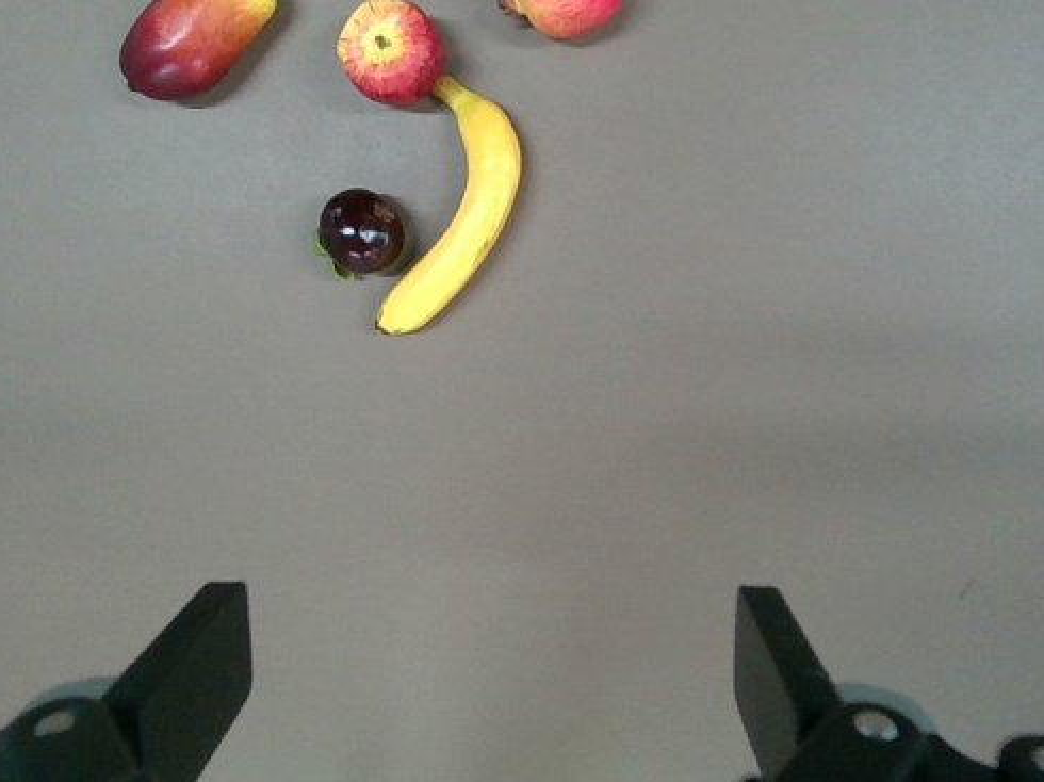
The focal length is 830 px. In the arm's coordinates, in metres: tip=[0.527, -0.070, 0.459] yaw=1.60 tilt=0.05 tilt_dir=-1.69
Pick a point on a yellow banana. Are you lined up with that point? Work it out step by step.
Yellow banana: pixel (463, 212)
Spot straight below the gripper: (558, 348)
Error right in the picture ≈ -0.064 m
Error up in the picture ≈ 0.102 m
Picture right, in the arm's axes = (cos(yaw), sin(yaw)) = (cos(1.60), sin(1.60)) = (-0.029, 1.000)
Picture up, in the arm's axes = (-sin(yaw), cos(yaw)) = (-1.000, -0.029)
Move = error right × picture right + error up × picture up = -0.064 × (-0.029, 1.000) + 0.102 × (-1.000, -0.029) = (-0.100, -0.067) m
Goal = tip + move = (0.527, -0.070) + (-0.100, -0.067) = (0.427, -0.137) m
Distance to move = √((-0.100)² + (-0.067)²) = 0.120 m
Lined up (within 0.02 m)? 0.120 ≥ 0.02, so no
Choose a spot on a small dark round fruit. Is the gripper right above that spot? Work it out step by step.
Small dark round fruit: pixel (363, 231)
Spot straight below the gripper: (558, 348)
Error right in the picture ≈ -0.132 m
Error up in the picture ≈ 0.090 m
Picture right, in the arm's axes = (cos(yaw), sin(yaw)) = (cos(1.60), sin(1.60)) = (-0.029, 1.000)
Picture up, in the arm's axes = (-sin(yaw), cos(yaw)) = (-1.000, -0.029)
Move = error right × picture right + error up × picture up = -0.132 × (-0.029, 1.000) + 0.090 × (-1.000, -0.029) = (-0.086, -0.135) m
Goal = tip + move = (0.527, -0.070) + (-0.086, -0.135) = (0.441, -0.205) m
Distance to move = √((-0.086)² + (-0.135)²) = 0.160 m
Lined up (within 0.02 m)? 0.160 ≥ 0.02, so no
